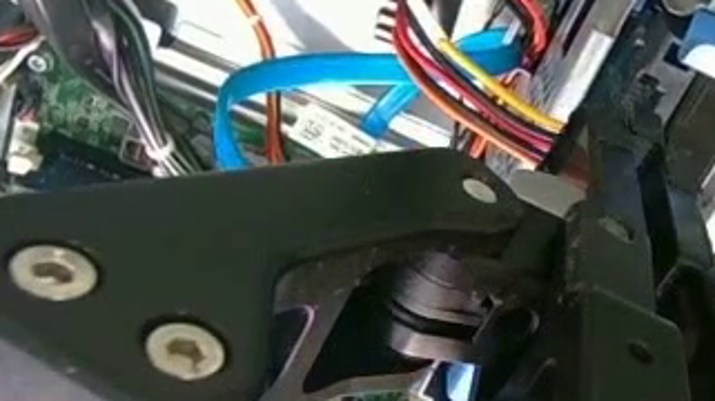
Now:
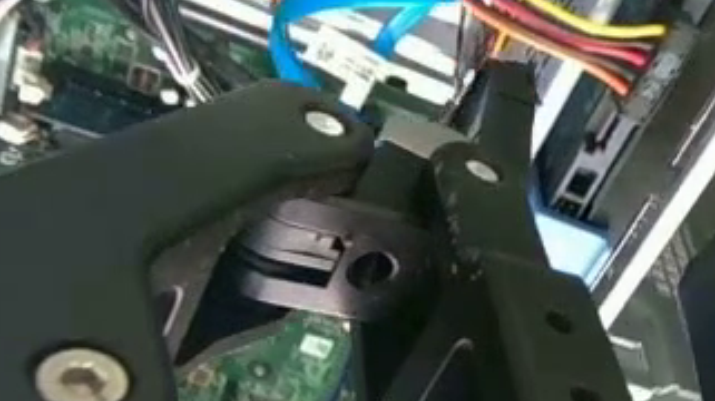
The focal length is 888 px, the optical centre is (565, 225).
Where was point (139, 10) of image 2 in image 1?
[111, 81]
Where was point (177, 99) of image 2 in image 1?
[168, 174]
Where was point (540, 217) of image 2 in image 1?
hidden
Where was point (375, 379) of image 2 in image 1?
on the gripper
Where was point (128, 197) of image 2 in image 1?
on the gripper
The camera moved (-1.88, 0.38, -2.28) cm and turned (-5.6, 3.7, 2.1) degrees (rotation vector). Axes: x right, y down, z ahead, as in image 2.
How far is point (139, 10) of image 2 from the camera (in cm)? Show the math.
Same point in image 1: (111, 81)
Lens distortion: small
Corrected for the turn = (111, 81) rotated by (5.6, -3.7, -2.1) degrees = (19, 2)
Parallax in x = 19 − 139 = -120 px
Pixels from centre = 19 − 565 = -546 px
Depth = (focal length × move right − pixels from centre × move ahead) ÷ parallax = (888 × (-1.88) − (-546) × (-2.28)) ÷ (-120) = (-1669.44 − 1244.88) ÷ (-120) = -2914.32 ÷ (-120) = 24.3 cm
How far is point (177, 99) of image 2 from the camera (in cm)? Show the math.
Same point in image 1: (168, 174)
Lens distortion: small
Corrected for the turn = (168, 174) rotated by (5.6, -3.7, -2.1) degrees = (89, 99)
Parallax in x = 89 − 177 = -88 px
Pixels from centre = 89 − 565 = -476 px
Depth = (focal length × move right − pixels from centre × move ahead) ÷ parallax = (888 × (-1.88) − (-476) × (-2.28)) ÷ (-88) = (-1669.44 − 1085.28) ÷ (-88) = -2754.72 ÷ (-88) = 31.3 cm
